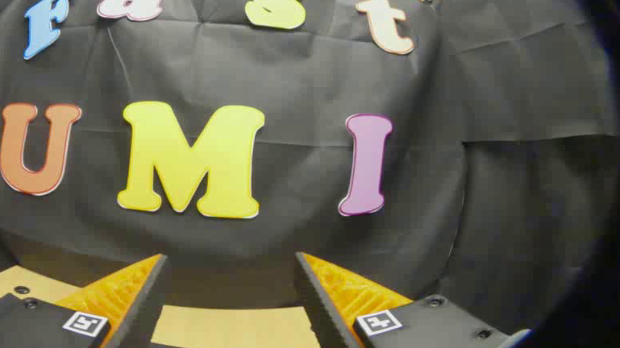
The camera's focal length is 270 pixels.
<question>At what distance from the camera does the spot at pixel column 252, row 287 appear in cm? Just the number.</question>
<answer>63.7</answer>
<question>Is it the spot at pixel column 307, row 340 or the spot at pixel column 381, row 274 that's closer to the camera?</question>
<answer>spot at pixel column 307, row 340</answer>
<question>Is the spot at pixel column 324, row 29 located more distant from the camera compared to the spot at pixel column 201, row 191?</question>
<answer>yes</answer>
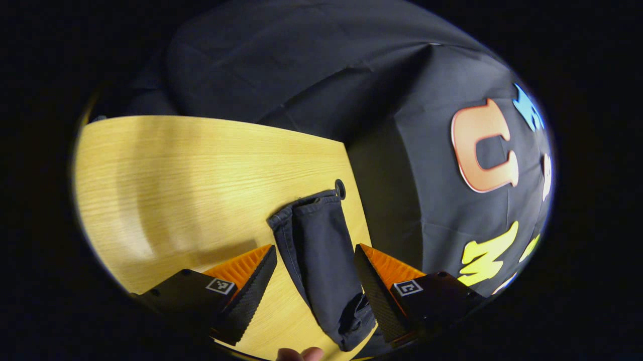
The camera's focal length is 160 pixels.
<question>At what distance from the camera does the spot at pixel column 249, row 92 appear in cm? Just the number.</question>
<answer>37.2</answer>
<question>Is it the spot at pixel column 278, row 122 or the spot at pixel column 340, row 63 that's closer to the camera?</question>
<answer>spot at pixel column 340, row 63</answer>
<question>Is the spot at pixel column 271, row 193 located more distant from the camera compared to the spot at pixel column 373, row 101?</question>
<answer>no</answer>
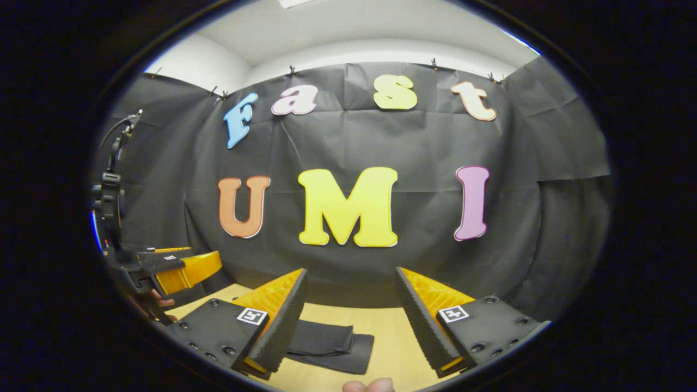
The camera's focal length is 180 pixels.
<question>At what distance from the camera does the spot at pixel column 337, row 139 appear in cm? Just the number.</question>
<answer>63.3</answer>
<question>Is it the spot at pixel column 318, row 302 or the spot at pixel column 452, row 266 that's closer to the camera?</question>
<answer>spot at pixel column 452, row 266</answer>
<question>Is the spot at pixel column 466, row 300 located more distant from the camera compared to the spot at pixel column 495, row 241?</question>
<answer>no</answer>
